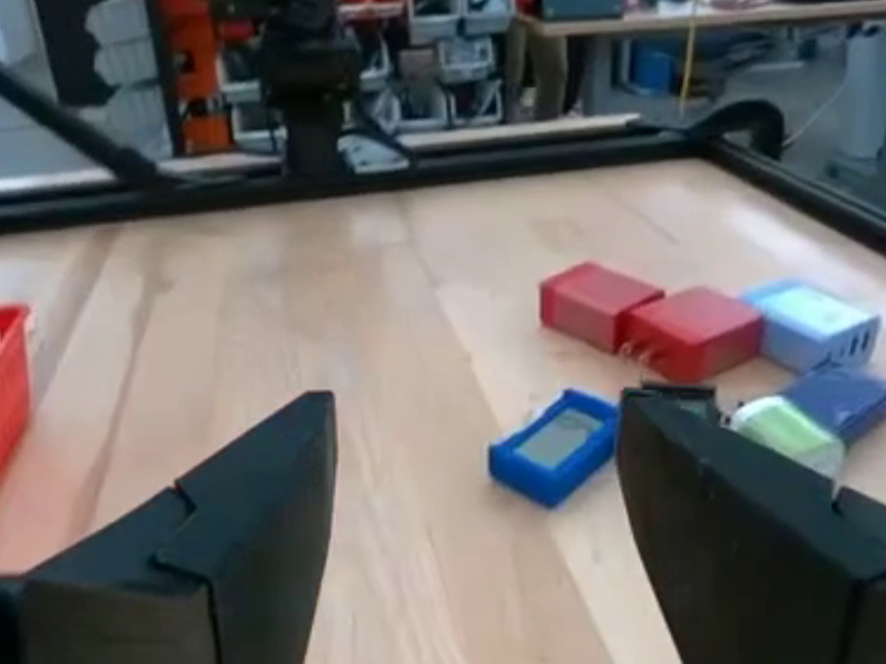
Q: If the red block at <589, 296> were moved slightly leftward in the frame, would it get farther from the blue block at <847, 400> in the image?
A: yes
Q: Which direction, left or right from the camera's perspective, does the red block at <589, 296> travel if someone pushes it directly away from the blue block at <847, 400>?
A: left
